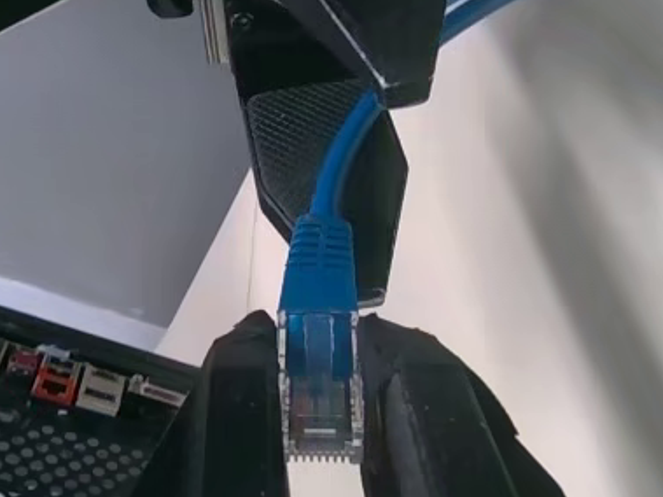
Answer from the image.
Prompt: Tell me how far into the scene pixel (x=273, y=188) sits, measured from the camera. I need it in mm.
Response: 141 mm

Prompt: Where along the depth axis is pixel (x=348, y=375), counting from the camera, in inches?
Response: 3.5 in

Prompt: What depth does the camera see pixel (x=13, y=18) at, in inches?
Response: 5.6 in

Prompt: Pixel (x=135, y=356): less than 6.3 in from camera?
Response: no

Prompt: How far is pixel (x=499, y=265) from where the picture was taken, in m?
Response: 0.221 m

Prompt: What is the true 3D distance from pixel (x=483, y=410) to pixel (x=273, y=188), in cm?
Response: 7.9 cm

